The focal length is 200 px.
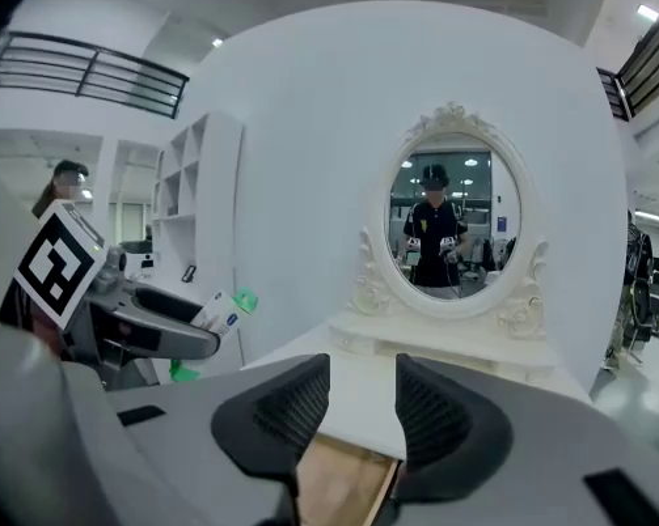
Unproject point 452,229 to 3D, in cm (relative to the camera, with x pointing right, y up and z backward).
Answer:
(40.5, 11.0, -57.5)

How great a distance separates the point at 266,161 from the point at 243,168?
0.793 ft

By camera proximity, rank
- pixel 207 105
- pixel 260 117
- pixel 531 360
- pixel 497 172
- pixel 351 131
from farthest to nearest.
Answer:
pixel 207 105, pixel 260 117, pixel 351 131, pixel 497 172, pixel 531 360

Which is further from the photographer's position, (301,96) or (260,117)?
(260,117)

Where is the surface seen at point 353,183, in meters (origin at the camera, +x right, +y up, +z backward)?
(0.088, 0.313, -0.746)

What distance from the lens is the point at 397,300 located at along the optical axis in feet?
2.189

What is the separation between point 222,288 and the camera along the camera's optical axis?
1.238 m

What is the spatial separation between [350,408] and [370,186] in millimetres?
711

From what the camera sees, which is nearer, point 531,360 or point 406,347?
point 531,360

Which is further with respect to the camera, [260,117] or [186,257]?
[186,257]

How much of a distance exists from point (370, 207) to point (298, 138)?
54.2 cm

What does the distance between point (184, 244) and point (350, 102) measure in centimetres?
158.9

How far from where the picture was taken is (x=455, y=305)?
55.9 cm

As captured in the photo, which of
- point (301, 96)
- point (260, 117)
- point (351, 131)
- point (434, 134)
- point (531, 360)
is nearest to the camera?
point (531, 360)

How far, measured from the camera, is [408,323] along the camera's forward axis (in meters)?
0.637

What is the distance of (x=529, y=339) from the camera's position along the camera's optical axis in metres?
0.414

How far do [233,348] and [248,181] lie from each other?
3.705ft

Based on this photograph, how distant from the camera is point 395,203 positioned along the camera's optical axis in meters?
0.674

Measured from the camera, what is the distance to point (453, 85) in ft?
1.566

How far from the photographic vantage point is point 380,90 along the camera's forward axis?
2.068 ft

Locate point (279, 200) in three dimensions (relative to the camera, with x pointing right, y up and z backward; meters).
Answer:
(-0.257, 0.312, -0.986)

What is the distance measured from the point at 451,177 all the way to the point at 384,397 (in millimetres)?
702

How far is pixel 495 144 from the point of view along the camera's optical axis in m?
0.435
